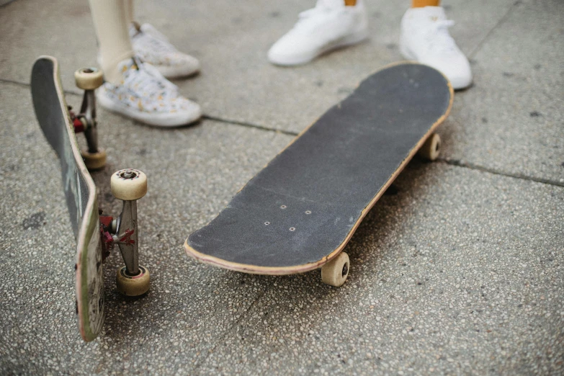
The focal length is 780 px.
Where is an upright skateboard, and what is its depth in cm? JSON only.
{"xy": [85, 192], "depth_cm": 138.8}
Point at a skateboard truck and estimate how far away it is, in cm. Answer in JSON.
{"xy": [129, 230], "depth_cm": 144.6}
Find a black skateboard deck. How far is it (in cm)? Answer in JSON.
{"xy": [74, 194], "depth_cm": 153.8}
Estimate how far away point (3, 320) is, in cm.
144.9
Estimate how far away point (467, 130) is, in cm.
200.7
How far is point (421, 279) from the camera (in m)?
1.537
